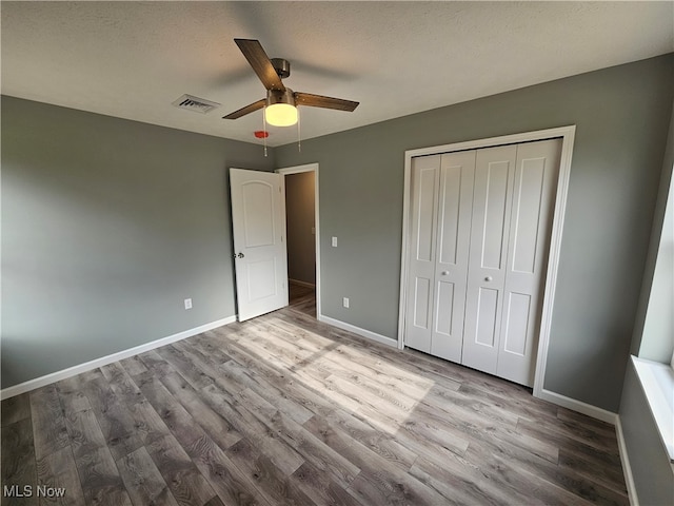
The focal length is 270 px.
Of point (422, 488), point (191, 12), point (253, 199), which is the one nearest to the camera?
point (191, 12)

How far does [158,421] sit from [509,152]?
3208 mm

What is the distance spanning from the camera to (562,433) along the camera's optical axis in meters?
1.77

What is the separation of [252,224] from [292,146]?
1.15 meters

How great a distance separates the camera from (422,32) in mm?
1347

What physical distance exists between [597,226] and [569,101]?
2.76ft

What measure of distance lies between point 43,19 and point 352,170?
2.29 meters

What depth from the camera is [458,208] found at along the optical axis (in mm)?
2322

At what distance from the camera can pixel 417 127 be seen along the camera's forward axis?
2.46 m

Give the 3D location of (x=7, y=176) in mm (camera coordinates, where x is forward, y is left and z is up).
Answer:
(2014, 2453, 569)

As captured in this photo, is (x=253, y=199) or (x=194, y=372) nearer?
(x=194, y=372)

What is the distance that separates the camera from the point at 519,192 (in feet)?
6.68

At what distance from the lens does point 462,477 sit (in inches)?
58.8

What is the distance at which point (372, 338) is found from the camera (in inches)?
121

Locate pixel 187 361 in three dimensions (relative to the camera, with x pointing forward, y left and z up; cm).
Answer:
(263, 145, -105)

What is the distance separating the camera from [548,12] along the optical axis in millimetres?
1211

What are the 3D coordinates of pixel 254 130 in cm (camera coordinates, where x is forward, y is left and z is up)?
(297, 91, 135)

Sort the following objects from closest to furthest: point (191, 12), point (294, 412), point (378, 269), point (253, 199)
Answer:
point (191, 12), point (294, 412), point (378, 269), point (253, 199)

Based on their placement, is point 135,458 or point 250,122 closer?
point 135,458

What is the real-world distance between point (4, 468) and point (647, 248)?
13.0 ft

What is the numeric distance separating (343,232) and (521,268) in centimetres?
174

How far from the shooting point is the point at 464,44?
145 centimetres

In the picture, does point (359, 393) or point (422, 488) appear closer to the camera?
point (422, 488)
